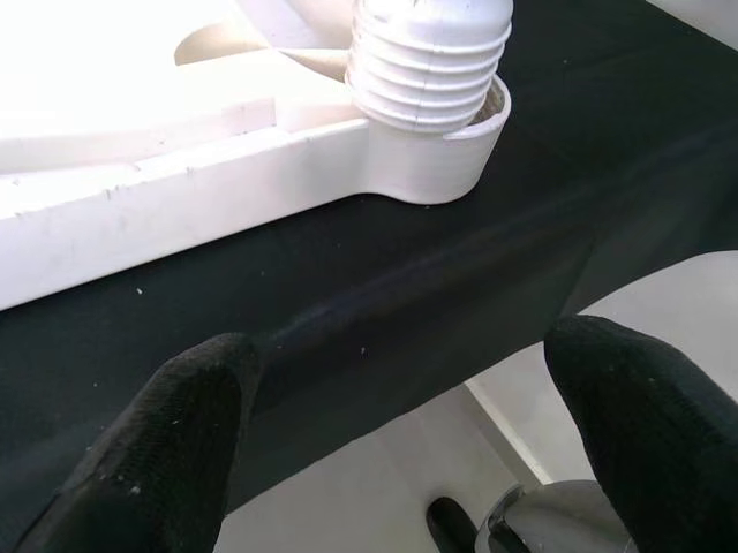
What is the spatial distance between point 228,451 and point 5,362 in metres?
0.131

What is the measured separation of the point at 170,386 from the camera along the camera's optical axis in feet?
0.246

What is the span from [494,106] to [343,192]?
0.254 feet

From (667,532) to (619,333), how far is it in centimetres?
3.2

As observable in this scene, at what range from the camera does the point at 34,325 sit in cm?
17.1

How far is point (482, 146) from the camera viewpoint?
0.206 metres

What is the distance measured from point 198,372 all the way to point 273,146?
0.117 meters

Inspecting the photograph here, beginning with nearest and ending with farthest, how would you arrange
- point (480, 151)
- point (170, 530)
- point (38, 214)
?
point (170, 530) < point (38, 214) < point (480, 151)

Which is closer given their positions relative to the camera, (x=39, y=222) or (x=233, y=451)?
(x=233, y=451)

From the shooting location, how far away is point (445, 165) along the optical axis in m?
0.206

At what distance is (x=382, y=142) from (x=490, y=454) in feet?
2.530

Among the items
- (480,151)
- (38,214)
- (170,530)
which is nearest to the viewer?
(170,530)

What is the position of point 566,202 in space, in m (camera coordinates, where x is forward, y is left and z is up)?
(0.244, -0.099, 0.039)

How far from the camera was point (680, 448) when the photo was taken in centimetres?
6.5

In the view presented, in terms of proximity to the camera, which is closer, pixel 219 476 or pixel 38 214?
pixel 219 476

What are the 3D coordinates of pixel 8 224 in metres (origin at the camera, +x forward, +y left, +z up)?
(0.144, 0.113, 0.016)

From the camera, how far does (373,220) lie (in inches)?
8.54

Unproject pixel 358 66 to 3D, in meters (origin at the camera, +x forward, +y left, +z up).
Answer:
(0.171, 0.006, 0.076)

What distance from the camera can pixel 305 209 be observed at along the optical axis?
214mm

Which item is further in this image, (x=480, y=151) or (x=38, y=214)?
(x=480, y=151)

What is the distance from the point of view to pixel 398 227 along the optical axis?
21.7cm

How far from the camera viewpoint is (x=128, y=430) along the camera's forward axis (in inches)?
2.62

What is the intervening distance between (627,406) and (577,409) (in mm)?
14
